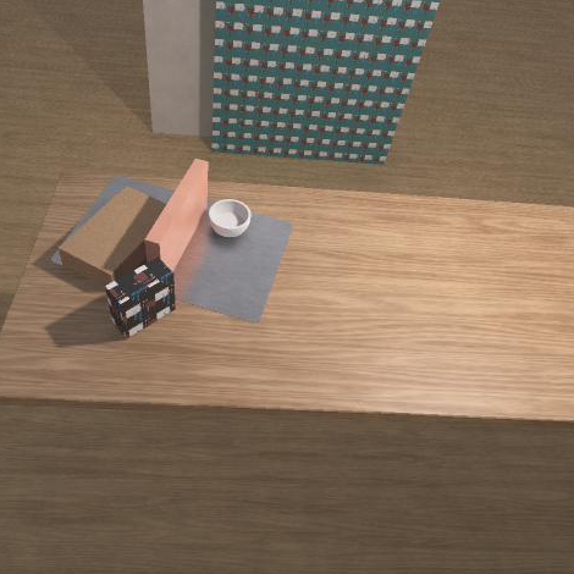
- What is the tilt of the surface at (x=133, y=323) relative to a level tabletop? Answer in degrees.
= 90
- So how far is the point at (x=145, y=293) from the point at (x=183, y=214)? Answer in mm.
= 174
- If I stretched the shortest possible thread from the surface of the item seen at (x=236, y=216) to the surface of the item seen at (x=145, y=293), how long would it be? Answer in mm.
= 168
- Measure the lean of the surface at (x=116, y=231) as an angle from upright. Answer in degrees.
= 90
